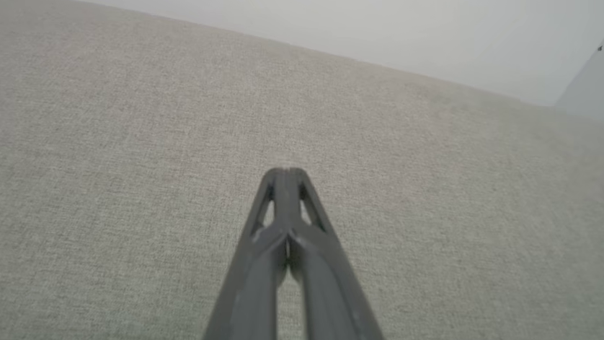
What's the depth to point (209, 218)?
22.4 centimeters or so.

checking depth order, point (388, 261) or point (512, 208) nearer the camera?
Closer: point (388, 261)

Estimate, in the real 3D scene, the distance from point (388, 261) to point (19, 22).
~43.6 centimeters

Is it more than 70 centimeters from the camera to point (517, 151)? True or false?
False

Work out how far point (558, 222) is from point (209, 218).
~28.3 centimeters

